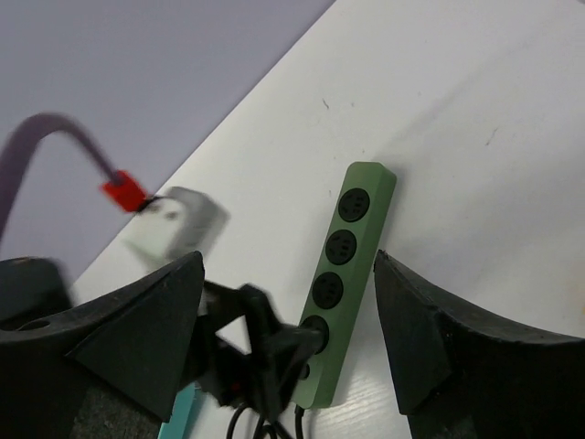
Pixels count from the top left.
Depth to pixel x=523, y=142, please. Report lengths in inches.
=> 12 inches
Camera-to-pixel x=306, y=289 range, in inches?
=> 16 inches
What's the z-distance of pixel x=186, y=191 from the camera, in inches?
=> 8 inches
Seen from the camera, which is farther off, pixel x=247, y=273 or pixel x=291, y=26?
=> pixel x=291, y=26
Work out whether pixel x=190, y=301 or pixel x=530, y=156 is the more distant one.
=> pixel x=530, y=156
